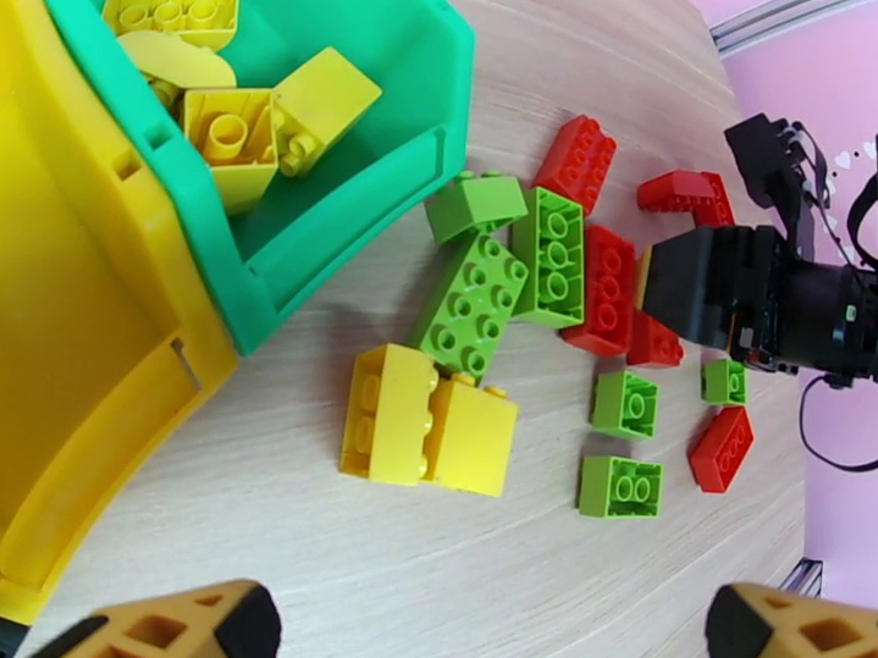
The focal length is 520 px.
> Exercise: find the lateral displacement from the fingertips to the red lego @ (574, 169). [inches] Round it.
2 in right
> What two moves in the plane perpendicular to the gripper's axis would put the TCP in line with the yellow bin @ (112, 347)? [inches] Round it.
5 in left; 1 in up
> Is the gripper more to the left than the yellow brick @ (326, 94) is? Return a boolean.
False
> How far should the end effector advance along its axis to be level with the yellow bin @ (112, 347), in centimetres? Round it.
7 cm
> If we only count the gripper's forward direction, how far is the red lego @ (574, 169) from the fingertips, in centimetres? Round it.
22 cm
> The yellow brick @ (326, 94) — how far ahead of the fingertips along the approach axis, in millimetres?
136 mm
